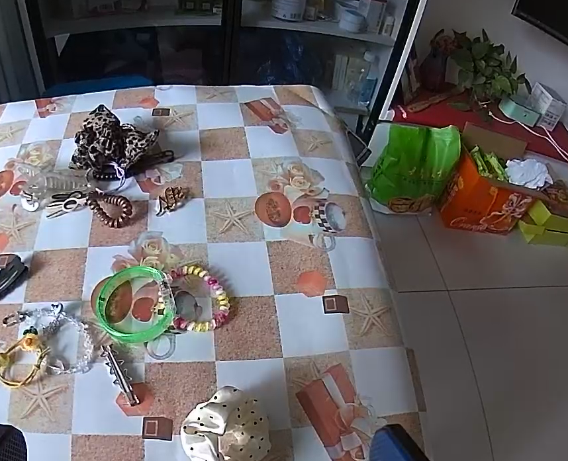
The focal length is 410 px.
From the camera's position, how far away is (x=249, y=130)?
54.4cm

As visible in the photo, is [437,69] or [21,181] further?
[437,69]

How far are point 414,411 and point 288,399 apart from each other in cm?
12.1

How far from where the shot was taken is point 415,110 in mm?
1191

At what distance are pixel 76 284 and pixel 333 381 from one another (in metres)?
0.26

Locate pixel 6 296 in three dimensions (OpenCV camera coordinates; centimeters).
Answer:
(-27.4, 5.7, 33.3)

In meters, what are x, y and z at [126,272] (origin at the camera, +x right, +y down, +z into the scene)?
(-0.148, 0.038, 0.362)

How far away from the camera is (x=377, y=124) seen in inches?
46.51

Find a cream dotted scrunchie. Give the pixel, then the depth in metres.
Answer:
[228, 448], 0.252 metres

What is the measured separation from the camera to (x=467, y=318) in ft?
3.70

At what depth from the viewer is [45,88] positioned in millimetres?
859

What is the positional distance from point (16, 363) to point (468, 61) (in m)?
1.49

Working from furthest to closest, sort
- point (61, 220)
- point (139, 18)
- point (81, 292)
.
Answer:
point (139, 18) → point (61, 220) → point (81, 292)

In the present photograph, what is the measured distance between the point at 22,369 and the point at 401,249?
111.8 centimetres

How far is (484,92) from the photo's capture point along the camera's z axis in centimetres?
132.4

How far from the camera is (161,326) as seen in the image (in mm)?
336

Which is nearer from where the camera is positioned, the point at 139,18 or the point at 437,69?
the point at 139,18

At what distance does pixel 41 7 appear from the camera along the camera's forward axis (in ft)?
2.46
